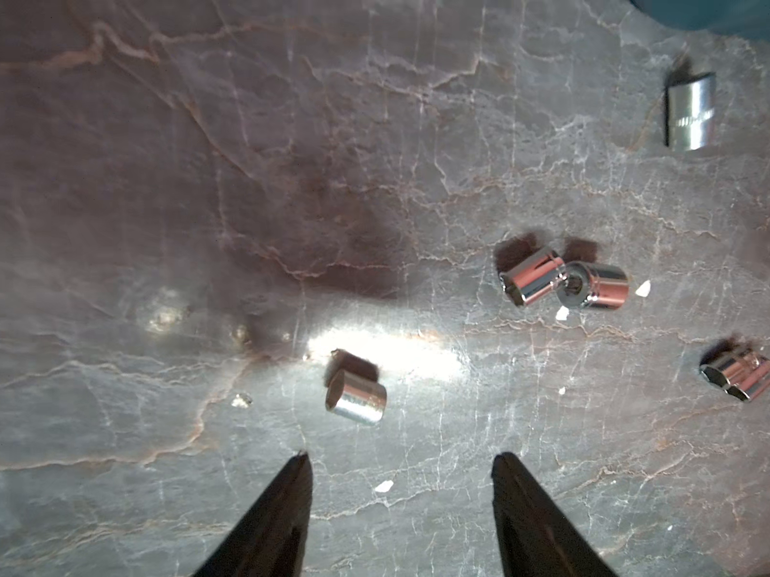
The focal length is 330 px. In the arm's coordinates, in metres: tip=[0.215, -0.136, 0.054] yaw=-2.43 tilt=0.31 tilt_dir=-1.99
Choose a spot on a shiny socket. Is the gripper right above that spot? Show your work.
Shiny socket: pixel (355, 397)
Spot straight below the gripper: (378, 398)
Offset right in the image ≈ -0.009 m
Offset up in the image ≈ 0.002 m
Image right, in the arm's axes = (cos(yaw), sin(yaw)) = (cos(-2.43), sin(-2.43)) = (-0.757, -0.653)
Image up, in the arm's axes = (-sin(yaw), cos(yaw)) = (0.653, -0.757)
Move = offset right × image right + offset up × image up = -0.009 × (-0.757, -0.653) + 0.002 × (0.653, -0.757) = (0.008, 0.004) m
New position = tip + move = (0.215, -0.136) + (0.008, 0.004) = (0.223, -0.132) m
Distance to move = √(0.008² + 0.004²) = 0.009 m
Lined up (within 0.02 m)? 0.009 < 0.02, so yes
